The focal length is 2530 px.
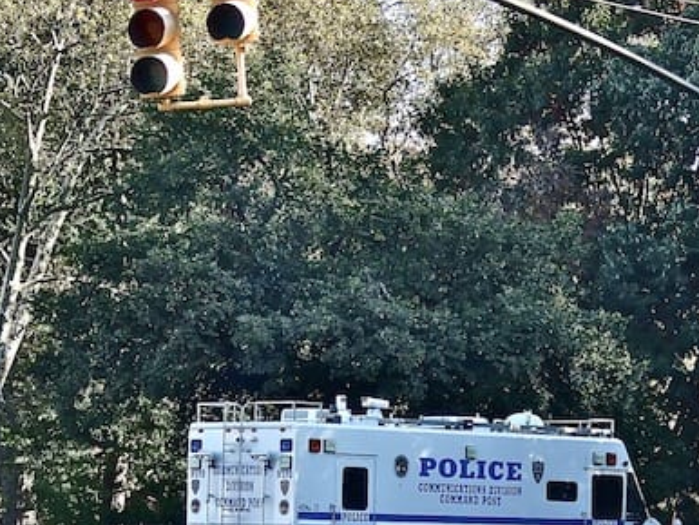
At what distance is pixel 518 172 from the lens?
6300cm

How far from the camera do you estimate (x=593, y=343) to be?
174ft

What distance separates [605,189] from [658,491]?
29.1 ft

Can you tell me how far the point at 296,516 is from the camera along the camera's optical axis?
40.4 meters

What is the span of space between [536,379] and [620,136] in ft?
28.1

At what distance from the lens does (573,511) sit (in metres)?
44.7

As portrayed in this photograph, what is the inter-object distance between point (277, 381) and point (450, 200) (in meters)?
5.75

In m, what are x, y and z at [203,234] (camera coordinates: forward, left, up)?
(51.81, 2.98, 0.57)

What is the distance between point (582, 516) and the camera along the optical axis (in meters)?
44.8

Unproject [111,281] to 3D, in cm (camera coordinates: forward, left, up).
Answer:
(5366, 505, -40)

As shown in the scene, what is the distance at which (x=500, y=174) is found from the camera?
63.2 meters

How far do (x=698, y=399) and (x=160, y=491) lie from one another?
1306 centimetres

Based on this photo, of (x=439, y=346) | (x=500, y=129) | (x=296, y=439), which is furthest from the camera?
(x=500, y=129)

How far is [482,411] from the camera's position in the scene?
174ft

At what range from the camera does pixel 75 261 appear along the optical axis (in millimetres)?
55269

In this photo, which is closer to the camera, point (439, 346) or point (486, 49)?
point (439, 346)

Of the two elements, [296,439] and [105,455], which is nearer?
[296,439]

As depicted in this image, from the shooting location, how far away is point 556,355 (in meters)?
53.4

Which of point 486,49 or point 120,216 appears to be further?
point 486,49

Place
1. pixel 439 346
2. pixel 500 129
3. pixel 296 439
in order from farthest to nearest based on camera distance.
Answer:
pixel 500 129 → pixel 439 346 → pixel 296 439

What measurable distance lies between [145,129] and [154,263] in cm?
496

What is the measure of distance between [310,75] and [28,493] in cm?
1458

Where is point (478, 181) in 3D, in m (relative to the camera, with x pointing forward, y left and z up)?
(62.43, -3.19, 1.99)
